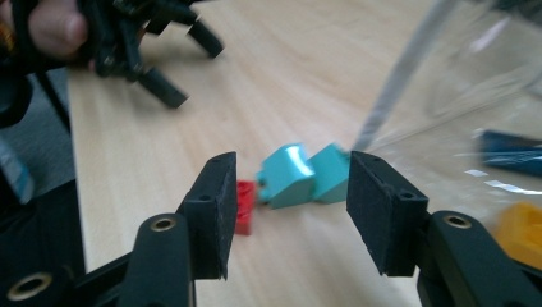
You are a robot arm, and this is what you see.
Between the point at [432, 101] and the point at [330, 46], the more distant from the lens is the point at [330, 46].
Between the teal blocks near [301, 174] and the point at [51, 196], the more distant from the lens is the point at [51, 196].
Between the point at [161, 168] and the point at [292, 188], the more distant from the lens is the point at [161, 168].
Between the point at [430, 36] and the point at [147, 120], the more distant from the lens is the point at [147, 120].
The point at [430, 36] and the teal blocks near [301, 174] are 0.102 m apart.
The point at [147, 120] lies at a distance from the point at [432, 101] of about 0.280 m.
